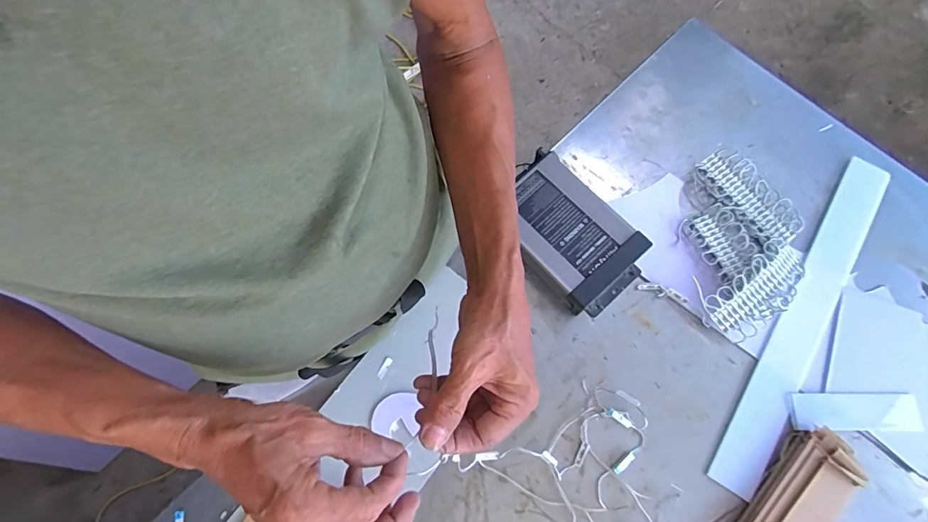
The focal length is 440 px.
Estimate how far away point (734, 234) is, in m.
0.533
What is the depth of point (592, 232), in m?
0.504
